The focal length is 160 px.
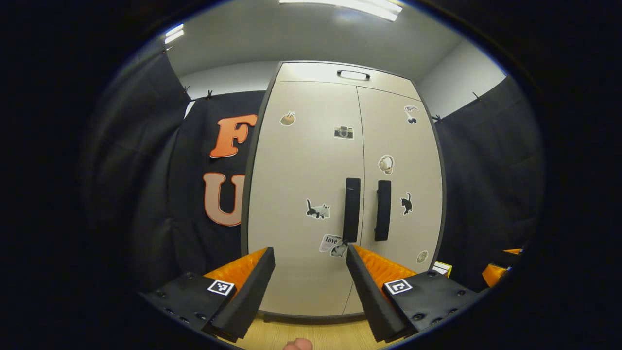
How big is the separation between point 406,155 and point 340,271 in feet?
1.176

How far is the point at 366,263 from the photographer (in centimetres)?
10.6

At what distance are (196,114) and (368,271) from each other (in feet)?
3.951

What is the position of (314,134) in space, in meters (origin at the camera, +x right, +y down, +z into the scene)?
(0.010, -0.114, 0.347)

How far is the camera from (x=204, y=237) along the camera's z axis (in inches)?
27.78

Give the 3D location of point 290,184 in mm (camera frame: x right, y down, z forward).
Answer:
(-42, 15, 330)

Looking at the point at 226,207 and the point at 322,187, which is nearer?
the point at 322,187

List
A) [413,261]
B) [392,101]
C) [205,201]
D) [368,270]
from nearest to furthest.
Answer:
[368,270], [413,261], [392,101], [205,201]

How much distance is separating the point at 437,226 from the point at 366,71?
0.609 m

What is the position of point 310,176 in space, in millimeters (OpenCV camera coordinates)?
(0, -5, 331)

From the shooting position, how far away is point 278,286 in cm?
29.5

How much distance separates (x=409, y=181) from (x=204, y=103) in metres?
1.289

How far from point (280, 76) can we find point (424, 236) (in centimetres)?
69.6

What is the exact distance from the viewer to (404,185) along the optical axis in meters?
0.321

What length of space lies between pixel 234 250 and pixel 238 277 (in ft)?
2.666

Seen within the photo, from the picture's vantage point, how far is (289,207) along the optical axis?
0.323m

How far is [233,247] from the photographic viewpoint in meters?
0.702

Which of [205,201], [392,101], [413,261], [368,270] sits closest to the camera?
[368,270]

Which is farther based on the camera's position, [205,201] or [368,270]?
[205,201]

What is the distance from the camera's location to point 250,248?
1.006 feet

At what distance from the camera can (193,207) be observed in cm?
71.1

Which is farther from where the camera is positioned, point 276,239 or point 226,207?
point 226,207

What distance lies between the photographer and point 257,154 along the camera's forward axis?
1.111 ft
